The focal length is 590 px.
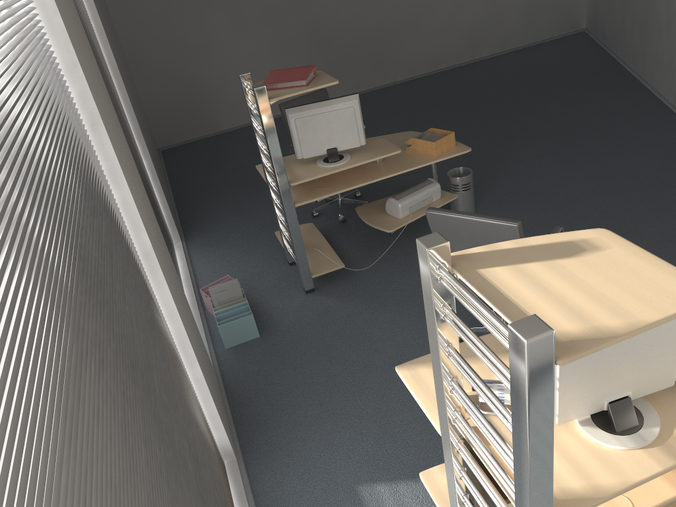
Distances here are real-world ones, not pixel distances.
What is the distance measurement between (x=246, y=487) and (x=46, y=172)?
2.15 m

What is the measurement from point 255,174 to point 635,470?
549 cm

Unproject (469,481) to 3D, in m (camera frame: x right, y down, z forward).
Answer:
(0.47, 0.82, 2.09)

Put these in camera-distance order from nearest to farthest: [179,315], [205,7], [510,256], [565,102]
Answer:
[510,256] < [179,315] < [565,102] < [205,7]

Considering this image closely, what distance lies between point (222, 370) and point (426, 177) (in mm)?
2947

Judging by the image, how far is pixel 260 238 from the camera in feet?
17.4

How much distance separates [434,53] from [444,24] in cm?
42

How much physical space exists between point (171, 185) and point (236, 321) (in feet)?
11.2

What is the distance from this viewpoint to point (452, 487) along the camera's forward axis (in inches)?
87.3

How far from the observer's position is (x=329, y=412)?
10.9 feet

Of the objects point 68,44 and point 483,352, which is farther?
point 68,44

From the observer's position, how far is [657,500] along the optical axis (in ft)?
5.82

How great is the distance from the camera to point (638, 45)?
7.07m

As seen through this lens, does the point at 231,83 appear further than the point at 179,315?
Yes

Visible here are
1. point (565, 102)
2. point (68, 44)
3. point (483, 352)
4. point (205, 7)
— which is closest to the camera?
point (483, 352)

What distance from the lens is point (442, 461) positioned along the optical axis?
9.54 ft

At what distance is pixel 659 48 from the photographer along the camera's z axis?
639cm

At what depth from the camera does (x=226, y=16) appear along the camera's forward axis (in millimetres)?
7617

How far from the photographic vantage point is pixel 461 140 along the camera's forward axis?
21.1ft

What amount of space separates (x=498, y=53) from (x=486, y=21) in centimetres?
55

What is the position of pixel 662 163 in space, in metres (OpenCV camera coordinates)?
(2.85, -0.79, 5.15)

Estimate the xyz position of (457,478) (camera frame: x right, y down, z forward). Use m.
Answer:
(0.44, 0.83, 2.16)

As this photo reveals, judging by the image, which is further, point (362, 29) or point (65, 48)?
point (362, 29)
